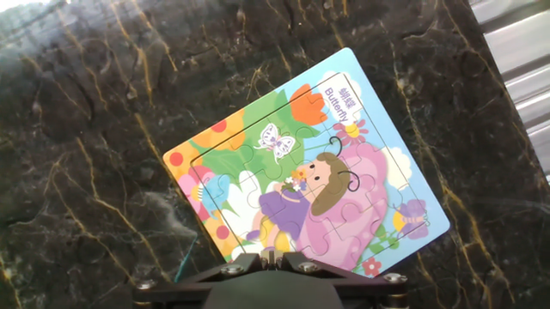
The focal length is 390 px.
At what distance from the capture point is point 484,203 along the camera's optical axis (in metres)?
0.283

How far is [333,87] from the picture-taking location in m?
0.266

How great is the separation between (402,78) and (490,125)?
0.074 meters

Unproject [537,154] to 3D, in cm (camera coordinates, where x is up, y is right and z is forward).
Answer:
(-0.2, 19.2, 28.7)

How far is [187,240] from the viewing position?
26.3 centimetres

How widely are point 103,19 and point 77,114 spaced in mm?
64

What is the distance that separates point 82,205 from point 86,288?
55 millimetres

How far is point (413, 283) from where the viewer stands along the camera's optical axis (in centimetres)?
28.0

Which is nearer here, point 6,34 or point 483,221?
point 6,34

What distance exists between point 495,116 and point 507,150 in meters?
0.027

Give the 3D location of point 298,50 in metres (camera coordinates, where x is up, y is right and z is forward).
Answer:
(0.070, 0.015, 0.267)

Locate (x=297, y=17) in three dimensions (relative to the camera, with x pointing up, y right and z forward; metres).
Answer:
(0.091, 0.014, 0.266)

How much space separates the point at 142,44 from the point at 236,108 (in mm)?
74

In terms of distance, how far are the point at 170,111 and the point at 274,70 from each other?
75 mm

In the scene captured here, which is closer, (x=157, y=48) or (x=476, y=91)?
(x=157, y=48)

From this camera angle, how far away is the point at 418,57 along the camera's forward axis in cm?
27.5

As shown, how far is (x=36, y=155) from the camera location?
0.253 metres

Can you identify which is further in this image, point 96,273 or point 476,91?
point 476,91

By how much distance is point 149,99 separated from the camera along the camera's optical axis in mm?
258

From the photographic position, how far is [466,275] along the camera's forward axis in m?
0.283

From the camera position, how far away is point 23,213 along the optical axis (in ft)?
0.830
